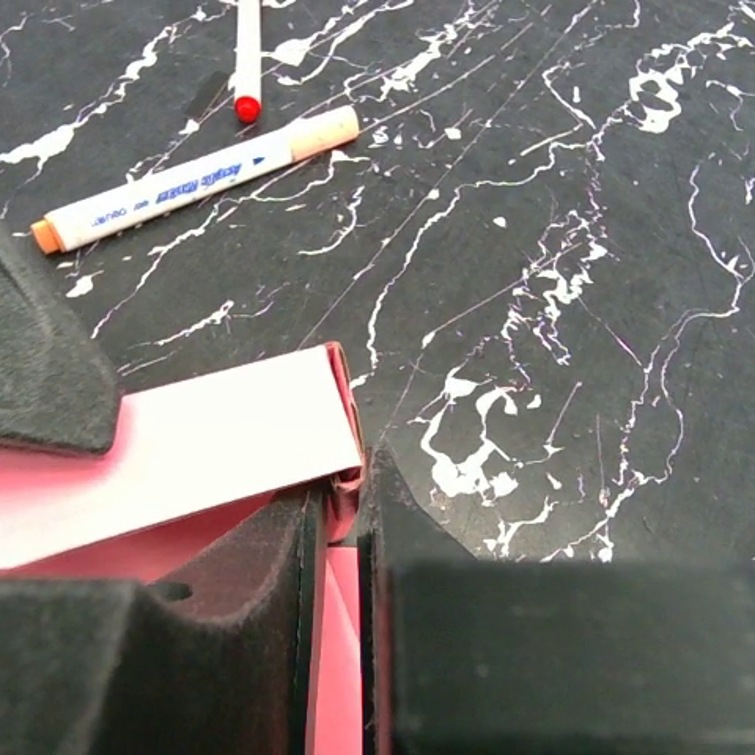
Compute the distance between the fingertips and the white pen near <85, 220>. Reply in plain English.
Answer:
Straight-line range from the fingertips to the white pen near <85, 220>: 5.2 in.
